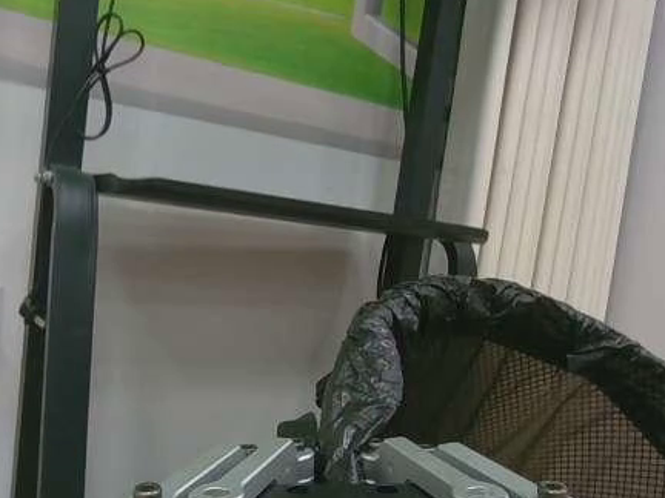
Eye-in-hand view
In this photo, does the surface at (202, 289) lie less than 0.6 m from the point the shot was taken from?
No

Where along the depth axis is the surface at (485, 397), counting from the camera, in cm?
Roughly 28.8 cm.

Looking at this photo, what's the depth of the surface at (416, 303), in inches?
Looks like 10.2 in.

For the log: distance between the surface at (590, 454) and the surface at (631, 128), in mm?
1009 mm

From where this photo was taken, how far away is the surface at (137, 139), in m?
The surface at (137, 139) sits about 0.845 m away.

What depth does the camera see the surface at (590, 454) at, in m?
0.289 m.

